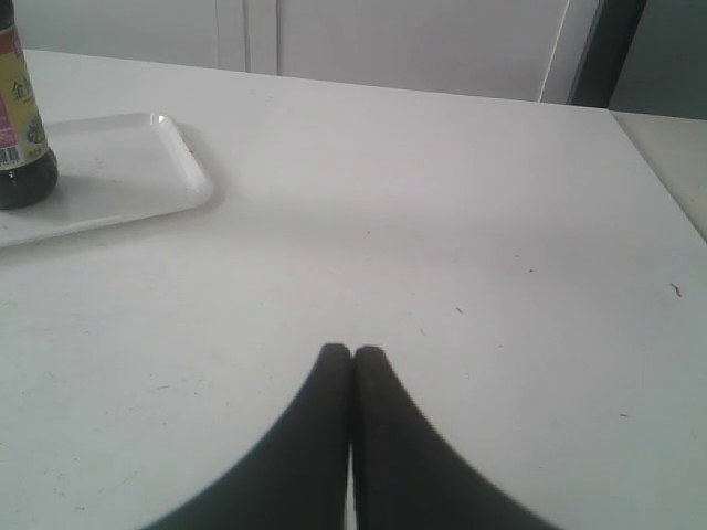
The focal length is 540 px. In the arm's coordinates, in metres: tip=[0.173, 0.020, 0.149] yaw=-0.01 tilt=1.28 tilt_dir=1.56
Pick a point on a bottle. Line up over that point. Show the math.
Bottle: at (19, 133)
Spot straight below the gripper: below the image
Error right in the image ≈ -0.234 m
Error up in the image ≈ 0.283 m
Image right, in the arm's axes = (cos(yaw), sin(yaw)) = (cos(-0.01), sin(-0.01)) = (1.000, -0.010)
Image up, in the arm's axes = (-sin(yaw), cos(yaw)) = (0.010, 1.000)
Move = error right × image right + error up × image up = -0.234 × (1.000, -0.010) + 0.283 × (0.010, 1.000) = (-0.231, 0.285) m
New position = tip + move = (0.173, 0.020) + (-0.231, 0.285) = (-0.058, 0.305) m
Length of the move = √((-0.231)² + 0.285²) = 0.367 m
Lined up already (within 0.02 m)? 0.367 ≥ 0.02, so no
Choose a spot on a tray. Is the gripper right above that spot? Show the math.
Tray: at (123, 176)
Spot straight below the gripper: below the image
Error right in the image ≈ -0.192 m
Error up in the image ≈ 0.335 m
Image right, in the arm's axes = (cos(yaw), sin(yaw)) = (cos(-0.01), sin(-0.01)) = (1.000, -0.010)
Image up, in the arm's axes = (-sin(yaw), cos(yaw)) = (0.010, 1.000)
Move = error right × image right + error up × image up = -0.192 × (1.000, -0.010) + 0.335 × (0.010, 1.000) = (-0.189, 0.337) m
New position = tip + move = (0.173, 0.020) + (-0.189, 0.337) = (-0.016, 0.357) m
Length of the move = √((-0.189)² + 0.337²) = 0.386 m
Lined up (within 0.02 m)? 0.386 ≥ 0.02, so no
